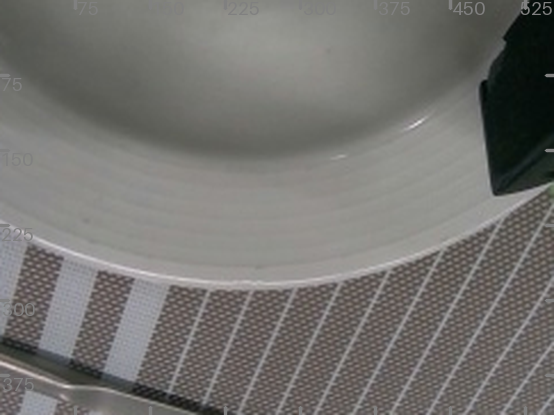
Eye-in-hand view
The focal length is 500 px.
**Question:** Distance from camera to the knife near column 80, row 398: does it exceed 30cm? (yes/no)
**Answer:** No.

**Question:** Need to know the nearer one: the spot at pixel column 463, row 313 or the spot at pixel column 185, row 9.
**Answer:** The spot at pixel column 185, row 9, I think.

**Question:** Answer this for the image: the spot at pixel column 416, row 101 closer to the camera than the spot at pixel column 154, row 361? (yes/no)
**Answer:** Yes.

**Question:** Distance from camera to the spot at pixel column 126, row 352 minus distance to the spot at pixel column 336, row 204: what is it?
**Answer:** Something like 4.7cm.

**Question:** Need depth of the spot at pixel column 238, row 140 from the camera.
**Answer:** 12.1cm, roughly.

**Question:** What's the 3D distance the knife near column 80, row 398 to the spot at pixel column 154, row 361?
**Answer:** Close to 2.7cm.

